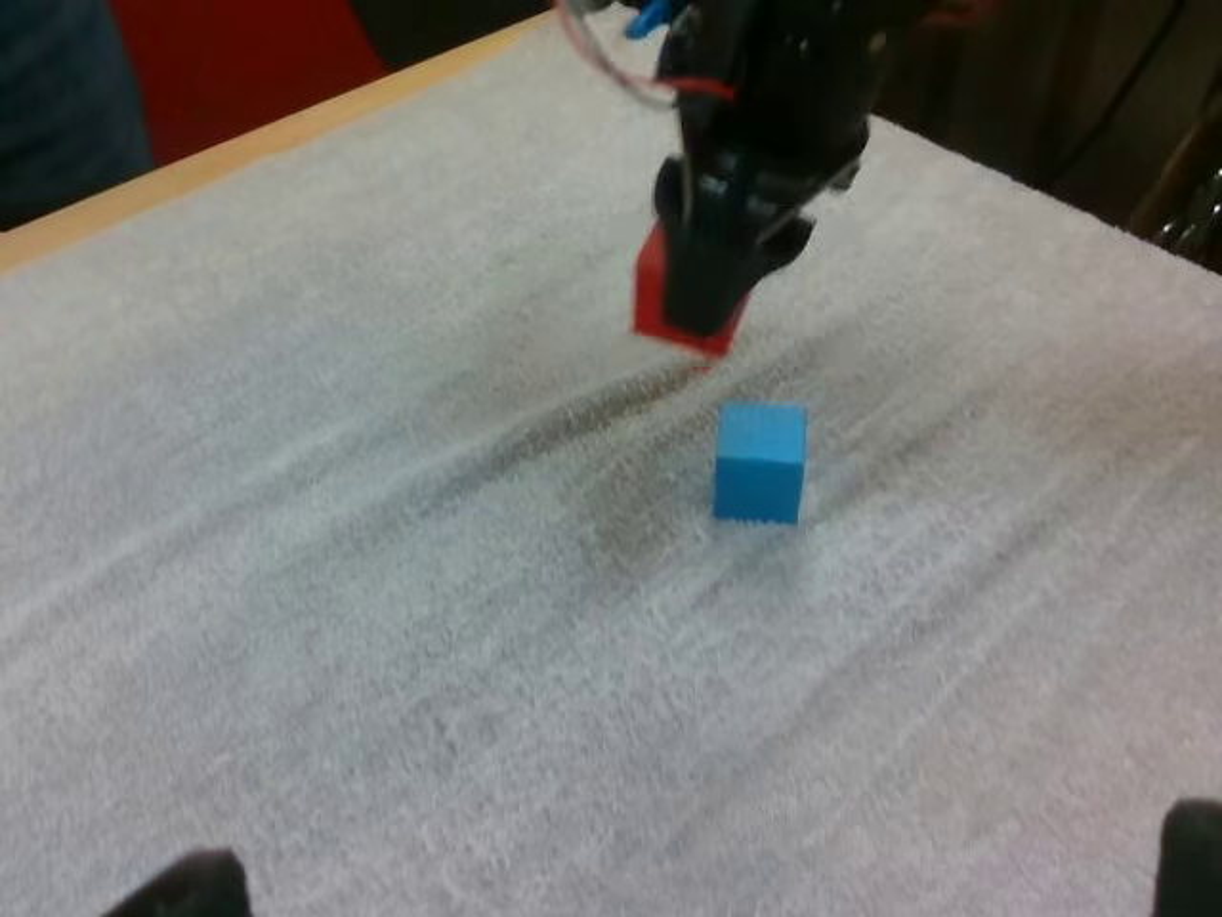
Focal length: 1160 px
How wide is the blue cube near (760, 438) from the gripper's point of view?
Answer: 38 mm
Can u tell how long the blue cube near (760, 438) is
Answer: 55 mm
